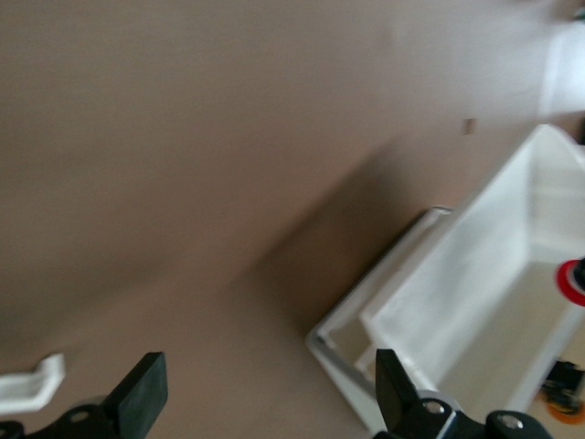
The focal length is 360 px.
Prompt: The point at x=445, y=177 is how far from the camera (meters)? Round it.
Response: Approximately 0.56 meters.

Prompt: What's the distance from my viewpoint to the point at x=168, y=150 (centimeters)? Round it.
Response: Approximately 27 centimeters.

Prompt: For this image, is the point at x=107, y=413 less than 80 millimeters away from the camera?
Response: Nope.

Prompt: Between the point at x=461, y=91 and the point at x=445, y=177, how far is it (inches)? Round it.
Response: Approximately 5 inches.

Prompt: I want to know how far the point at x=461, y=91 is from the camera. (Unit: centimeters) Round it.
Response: Approximately 52 centimeters.

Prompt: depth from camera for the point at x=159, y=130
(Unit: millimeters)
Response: Approximately 264 millimeters.

